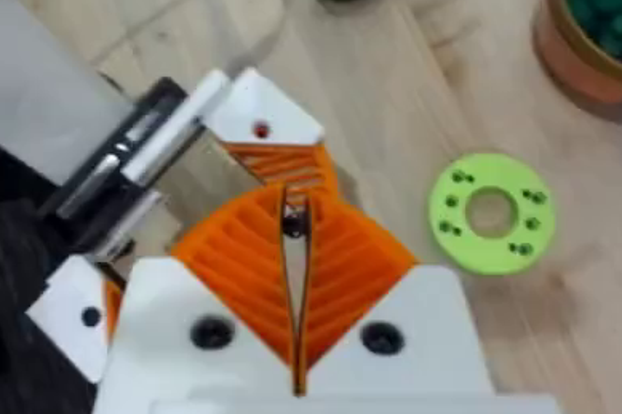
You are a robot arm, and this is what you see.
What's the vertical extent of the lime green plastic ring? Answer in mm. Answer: 18 mm.
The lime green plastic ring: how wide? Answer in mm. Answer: 87 mm.
